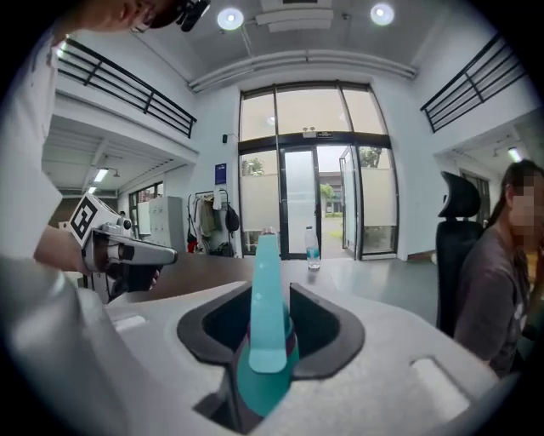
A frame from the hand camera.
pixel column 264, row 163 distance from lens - 9 ft
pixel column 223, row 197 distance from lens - 8 ft
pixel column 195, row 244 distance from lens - 8 ft
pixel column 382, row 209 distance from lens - 7 ft
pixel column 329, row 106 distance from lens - 7 ft
